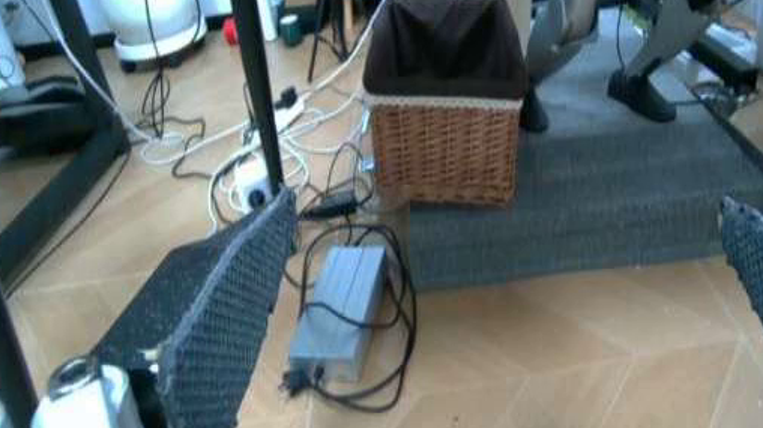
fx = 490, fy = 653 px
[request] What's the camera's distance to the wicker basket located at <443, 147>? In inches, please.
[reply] around 39.0in
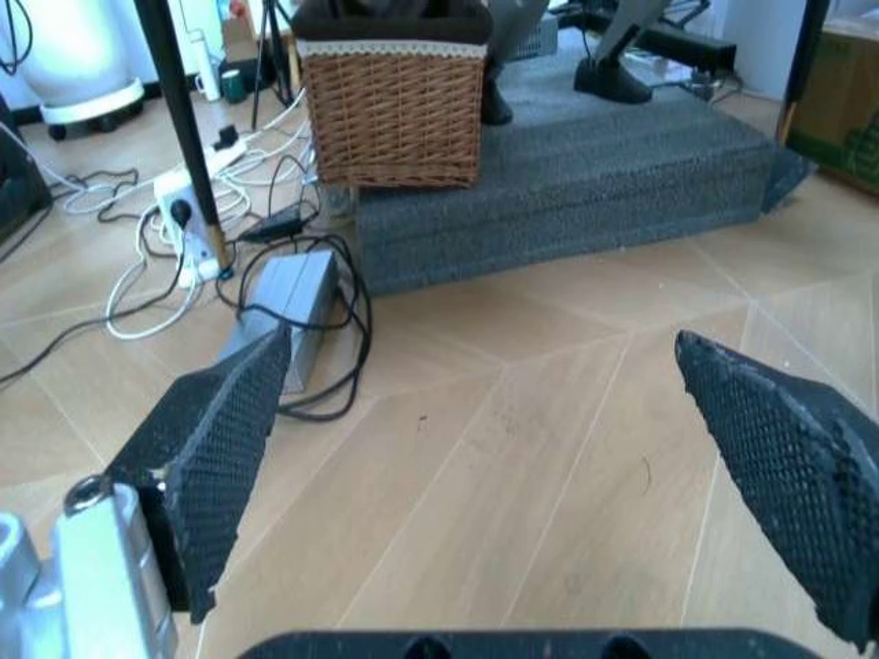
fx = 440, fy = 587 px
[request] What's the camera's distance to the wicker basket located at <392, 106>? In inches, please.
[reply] around 29.5in
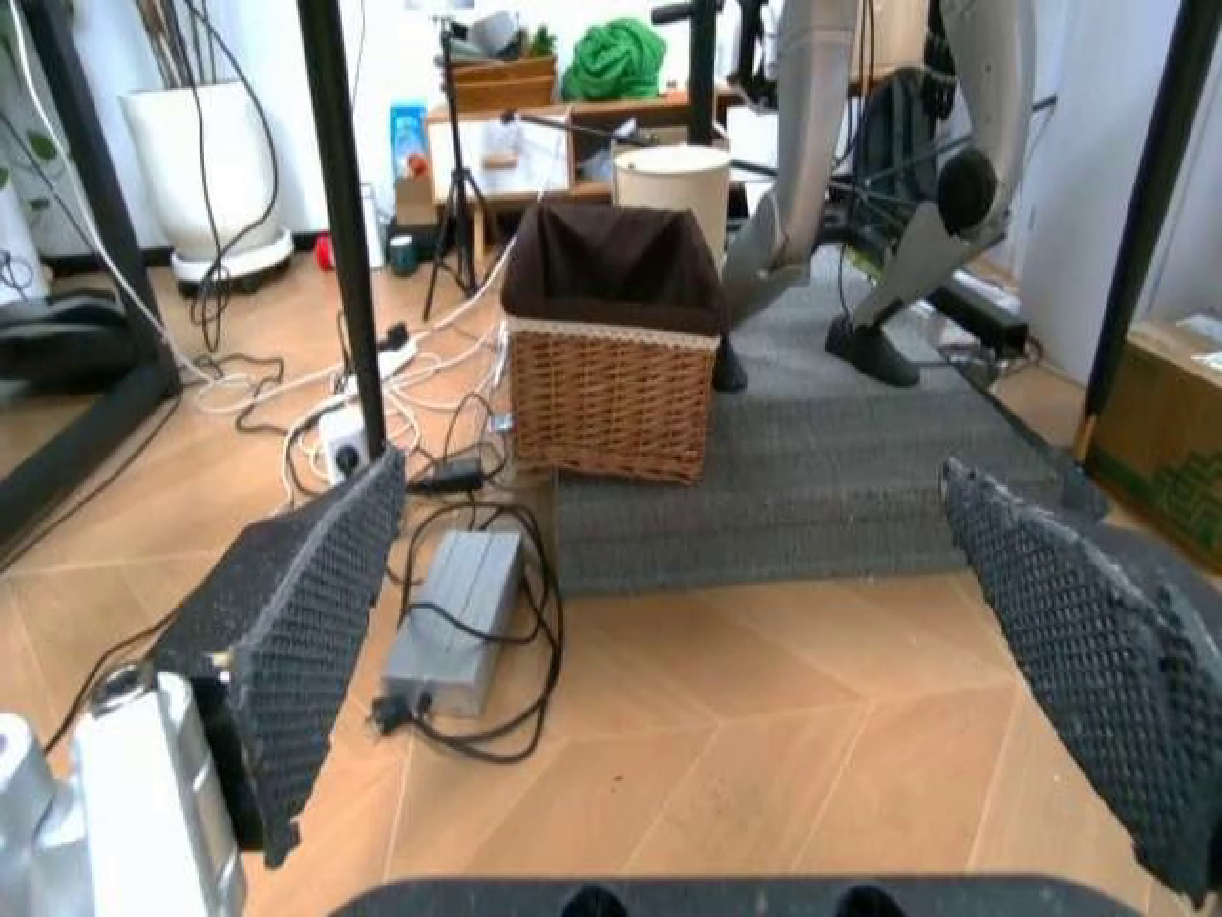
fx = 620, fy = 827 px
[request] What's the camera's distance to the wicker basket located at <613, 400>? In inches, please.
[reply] around 35.9in
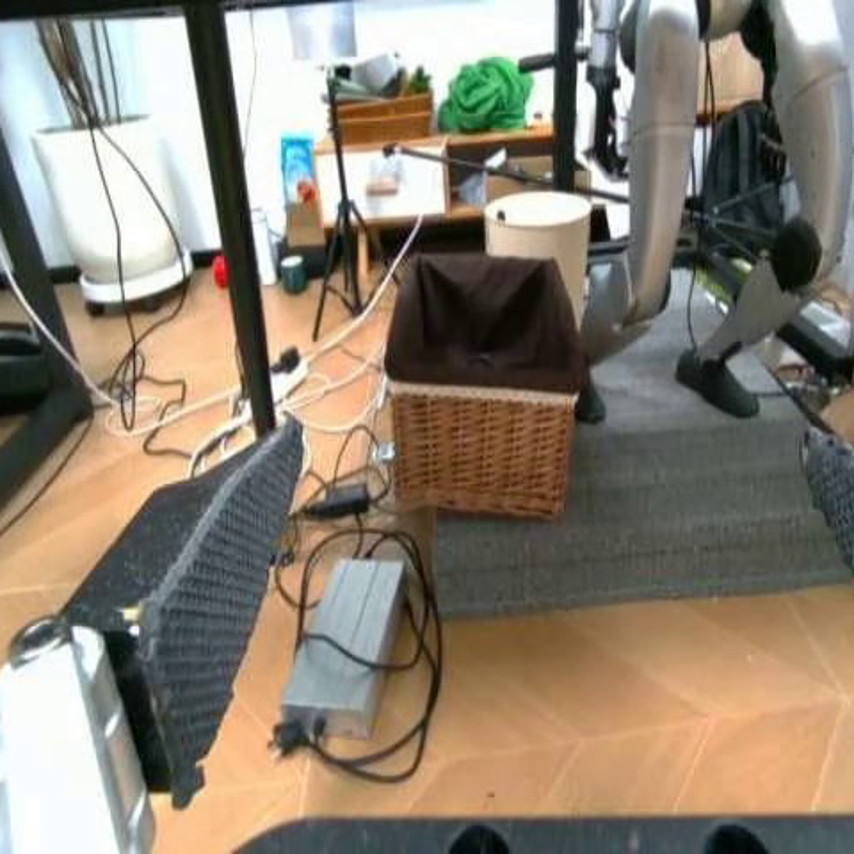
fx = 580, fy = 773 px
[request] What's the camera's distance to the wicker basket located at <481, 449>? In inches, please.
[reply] around 37.7in
